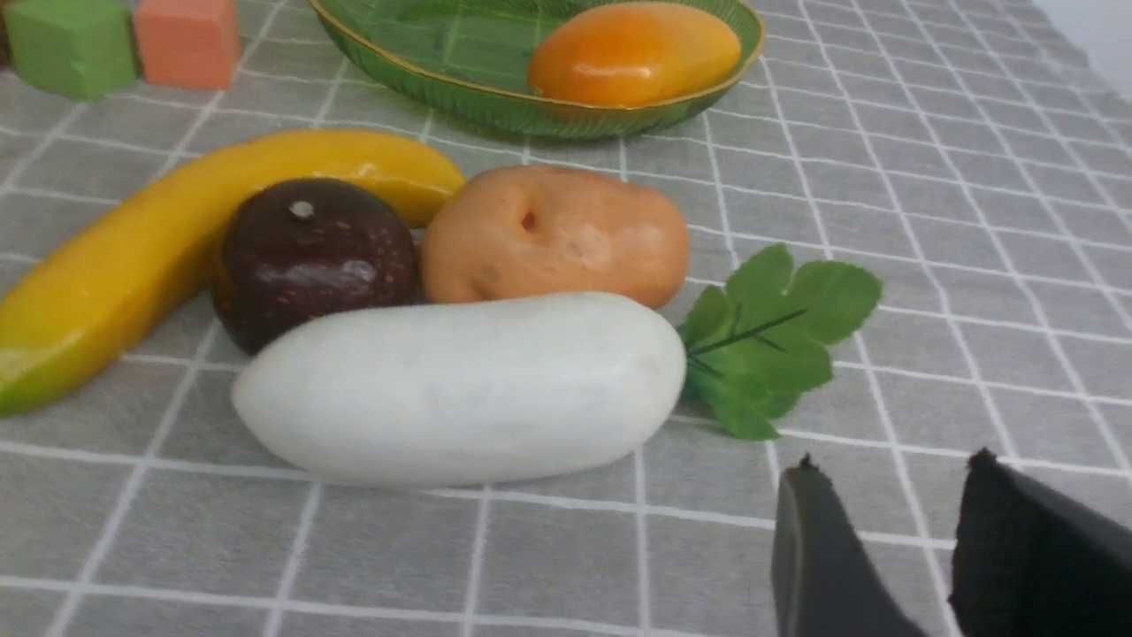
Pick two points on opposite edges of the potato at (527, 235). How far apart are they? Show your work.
True size: about 9.0 cm
Edges: (425, 232), (689, 240)
Size in pixels = sqrt((689 - 425)^2 + (240 - 232)^2) = 264 px
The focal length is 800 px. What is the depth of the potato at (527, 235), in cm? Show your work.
Depth = focal length * true size / size in pixels = 800 * 9.0 / 264 = 27.3 cm
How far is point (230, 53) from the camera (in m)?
0.390
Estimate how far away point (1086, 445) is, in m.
0.311
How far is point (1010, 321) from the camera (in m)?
0.360
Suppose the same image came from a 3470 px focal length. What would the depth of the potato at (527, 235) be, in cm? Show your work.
Depth = focal length * true size / size in pixels = 3470 * 9.0 / 264 = 118.3 cm
